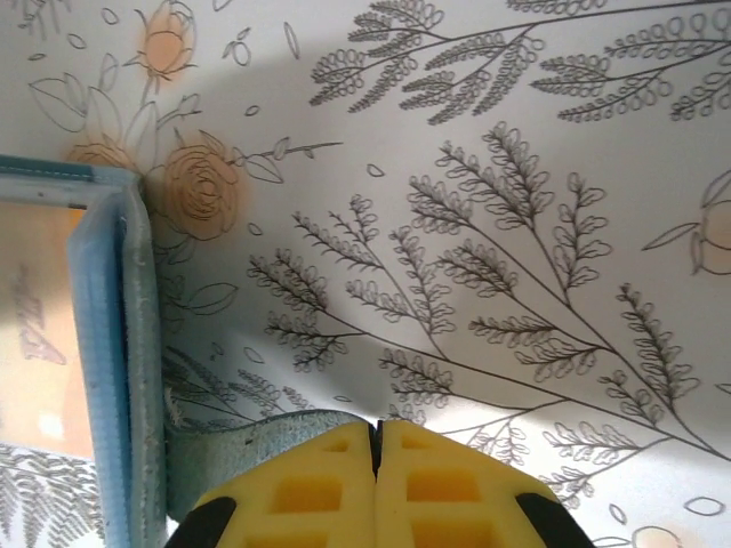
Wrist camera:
Which has the larger distance to the camera, point (385, 163) or point (692, 87)?
point (385, 163)
Which has the larger distance to the camera, point (442, 150) or point (29, 183)?
point (29, 183)
Which has the larger distance to the camera, point (419, 494) or point (359, 321)?
point (359, 321)
